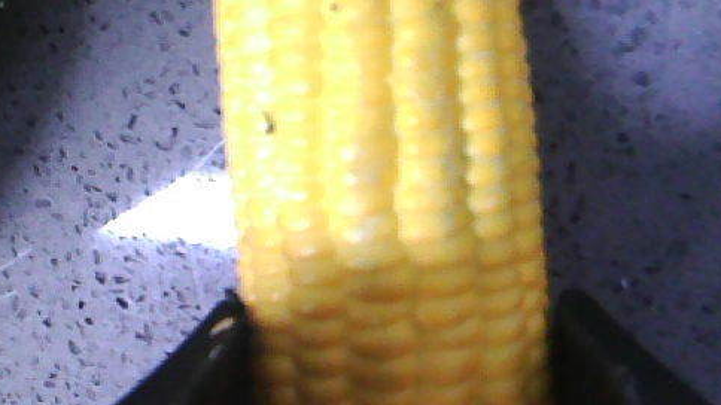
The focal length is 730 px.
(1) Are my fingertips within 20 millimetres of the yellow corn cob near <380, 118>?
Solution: no
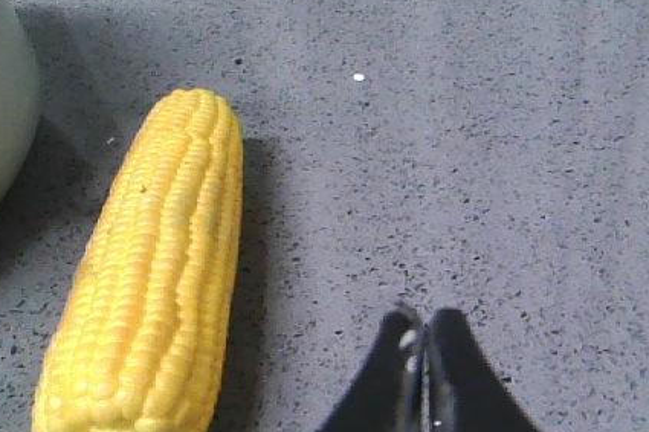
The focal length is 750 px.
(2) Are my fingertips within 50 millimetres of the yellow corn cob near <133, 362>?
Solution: no
